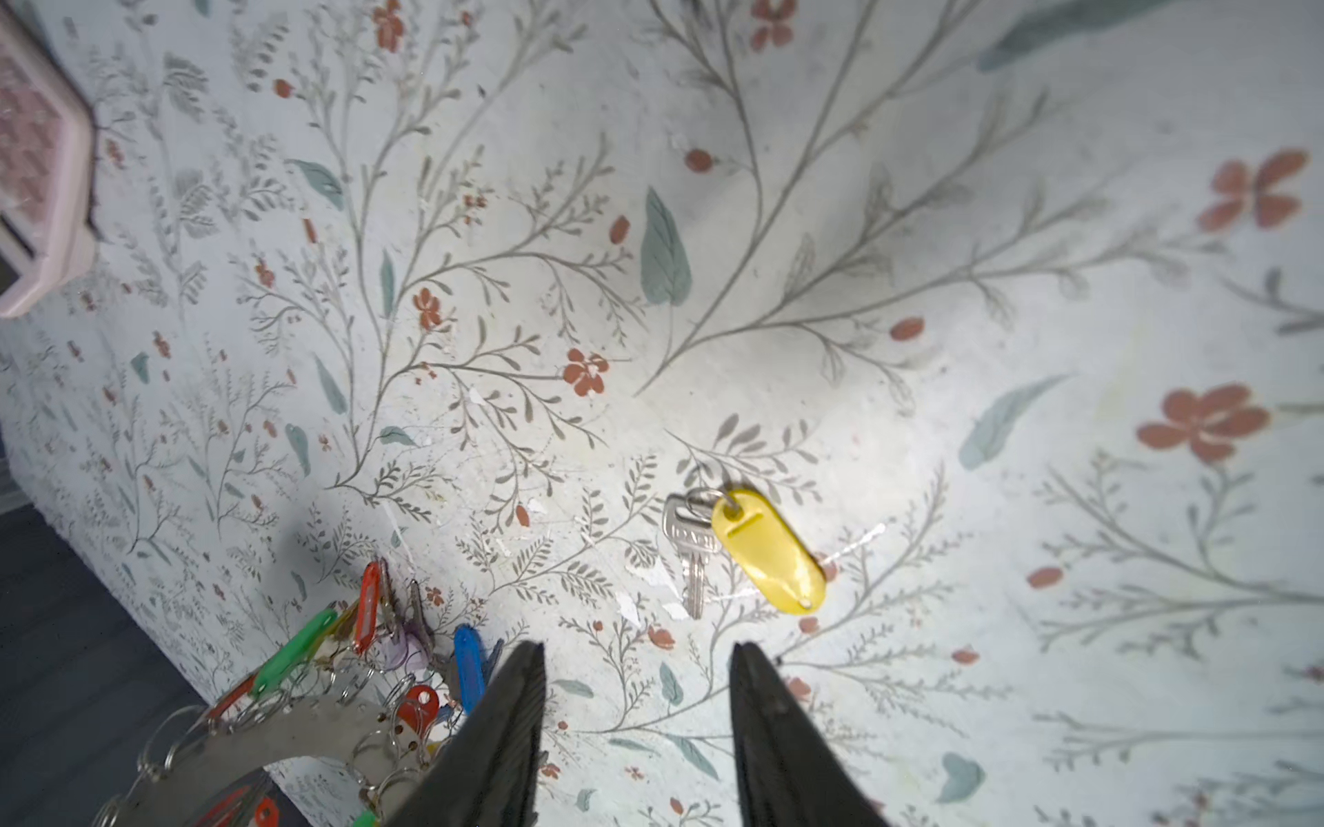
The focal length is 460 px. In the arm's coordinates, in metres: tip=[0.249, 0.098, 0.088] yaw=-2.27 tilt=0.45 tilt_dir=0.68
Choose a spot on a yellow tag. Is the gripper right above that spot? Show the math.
Yellow tag: at (766, 552)
Going straight down, the gripper lands at: (732, 475)
Error right in the image ≈ 0.015 m
Error up in the image ≈ -0.023 m
Image right, in the arm's axes = (cos(yaw), sin(yaw)) = (cos(-2.27), sin(-2.27)) = (-0.644, -0.765)
Image up, in the arm's axes = (-sin(yaw), cos(yaw)) = (0.765, -0.644)
Move = error right × image right + error up × image up = 0.015 × (-0.644, -0.765) + (-0.023) × (0.765, -0.644) = (-0.027, 0.003) m
New position = tip + move = (0.249, 0.098) + (-0.027, 0.003) = (0.222, 0.101) m
Length of the move = √((-0.027)² + 0.003²) = 0.027 m
Lined up (within 0.02 m)? 0.027 ≥ 0.02, so no
